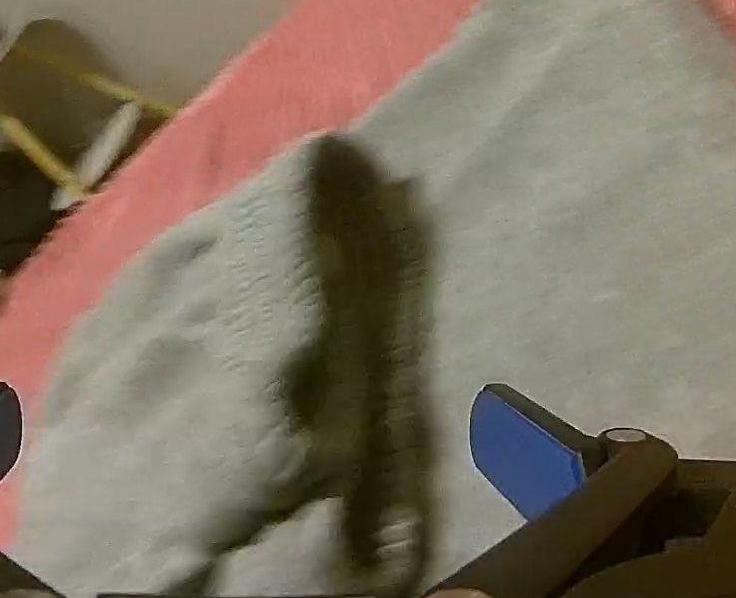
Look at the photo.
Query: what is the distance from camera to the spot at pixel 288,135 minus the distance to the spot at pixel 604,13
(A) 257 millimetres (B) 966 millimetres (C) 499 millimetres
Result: (A)
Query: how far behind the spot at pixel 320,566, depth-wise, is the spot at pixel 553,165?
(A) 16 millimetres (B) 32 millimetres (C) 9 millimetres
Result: (B)
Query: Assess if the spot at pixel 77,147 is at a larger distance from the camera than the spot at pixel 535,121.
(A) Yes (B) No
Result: (A)
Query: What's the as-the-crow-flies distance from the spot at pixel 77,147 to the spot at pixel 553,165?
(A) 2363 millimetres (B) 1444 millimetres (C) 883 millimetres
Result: (A)
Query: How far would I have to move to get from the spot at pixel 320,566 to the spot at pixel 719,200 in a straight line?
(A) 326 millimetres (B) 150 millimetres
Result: (B)
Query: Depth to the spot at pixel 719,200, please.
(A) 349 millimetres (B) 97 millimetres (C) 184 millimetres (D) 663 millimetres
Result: (C)
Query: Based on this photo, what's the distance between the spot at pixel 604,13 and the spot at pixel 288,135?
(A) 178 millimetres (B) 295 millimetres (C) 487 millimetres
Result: (B)
